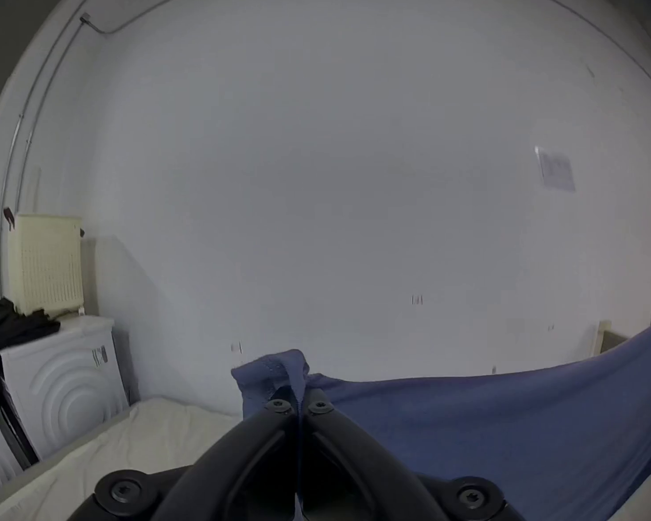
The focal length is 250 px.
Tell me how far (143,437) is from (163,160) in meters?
1.085

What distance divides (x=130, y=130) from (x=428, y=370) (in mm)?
1711

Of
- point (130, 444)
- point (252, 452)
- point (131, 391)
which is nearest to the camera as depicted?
point (252, 452)

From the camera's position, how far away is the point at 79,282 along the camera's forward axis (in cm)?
82.7

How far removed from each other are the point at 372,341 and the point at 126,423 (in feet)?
3.070

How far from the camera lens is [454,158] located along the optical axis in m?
0.762

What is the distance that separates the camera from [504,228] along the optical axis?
2.455ft

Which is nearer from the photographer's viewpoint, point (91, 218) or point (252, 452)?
point (252, 452)

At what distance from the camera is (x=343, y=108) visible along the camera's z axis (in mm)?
795

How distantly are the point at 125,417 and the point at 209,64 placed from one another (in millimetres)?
1523

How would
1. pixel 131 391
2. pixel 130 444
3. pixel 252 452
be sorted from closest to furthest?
pixel 252 452
pixel 130 444
pixel 131 391

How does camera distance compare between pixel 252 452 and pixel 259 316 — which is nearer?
pixel 252 452

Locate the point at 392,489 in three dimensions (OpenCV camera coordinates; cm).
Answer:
(1.8, 5.5, 4.3)

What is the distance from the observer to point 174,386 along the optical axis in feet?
2.985

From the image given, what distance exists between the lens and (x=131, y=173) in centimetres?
91.5

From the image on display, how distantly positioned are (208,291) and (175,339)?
29.0cm

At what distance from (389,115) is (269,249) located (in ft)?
2.065

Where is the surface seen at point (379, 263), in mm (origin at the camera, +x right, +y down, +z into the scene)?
(172, 9, 797)

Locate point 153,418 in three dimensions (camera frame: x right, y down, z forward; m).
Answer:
(-0.618, 0.572, 0.651)

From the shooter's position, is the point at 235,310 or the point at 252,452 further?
the point at 235,310

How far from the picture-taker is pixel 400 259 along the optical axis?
79.0 cm

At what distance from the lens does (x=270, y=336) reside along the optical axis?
0.844 meters

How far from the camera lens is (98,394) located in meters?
0.655
